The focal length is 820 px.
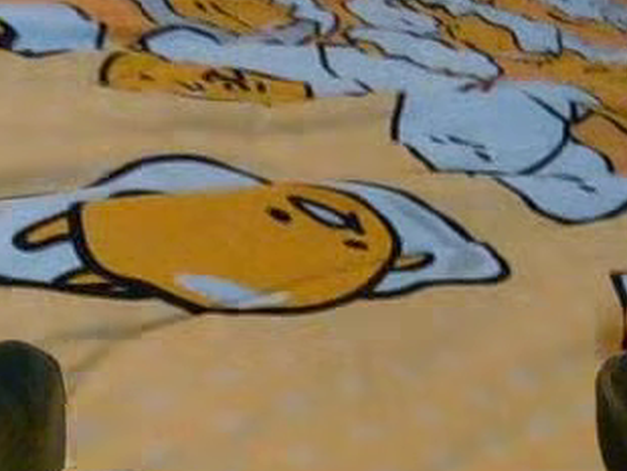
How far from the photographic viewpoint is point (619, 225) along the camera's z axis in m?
0.50

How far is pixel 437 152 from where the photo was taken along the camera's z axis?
1.792ft

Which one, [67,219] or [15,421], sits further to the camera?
[67,219]

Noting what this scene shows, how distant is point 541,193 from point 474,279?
0.12 meters

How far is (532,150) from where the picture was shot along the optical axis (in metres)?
0.58

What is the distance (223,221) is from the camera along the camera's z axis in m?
0.40

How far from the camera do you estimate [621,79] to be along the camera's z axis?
2.764ft

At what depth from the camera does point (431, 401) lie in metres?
0.33

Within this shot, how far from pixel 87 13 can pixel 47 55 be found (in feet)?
0.34

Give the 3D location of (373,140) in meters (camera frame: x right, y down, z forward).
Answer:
(0.037, -0.060, 0.538)

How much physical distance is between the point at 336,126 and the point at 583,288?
0.635ft

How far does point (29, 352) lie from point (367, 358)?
0.854 ft

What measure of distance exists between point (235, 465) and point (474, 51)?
597 millimetres

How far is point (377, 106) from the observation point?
58.3 centimetres

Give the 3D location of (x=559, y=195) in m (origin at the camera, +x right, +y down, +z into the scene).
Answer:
(0.150, -0.024, 0.520)

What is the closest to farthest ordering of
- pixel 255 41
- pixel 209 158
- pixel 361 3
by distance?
pixel 209 158 < pixel 255 41 < pixel 361 3

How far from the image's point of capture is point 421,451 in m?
0.31

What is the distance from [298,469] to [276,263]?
0.387 ft

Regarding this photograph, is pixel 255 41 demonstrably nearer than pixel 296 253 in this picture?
No

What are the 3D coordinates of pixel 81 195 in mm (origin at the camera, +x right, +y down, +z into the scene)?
(-111, -19, 392)

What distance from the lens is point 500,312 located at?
1.299 feet

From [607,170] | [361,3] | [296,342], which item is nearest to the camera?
[296,342]

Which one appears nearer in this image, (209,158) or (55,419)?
(55,419)
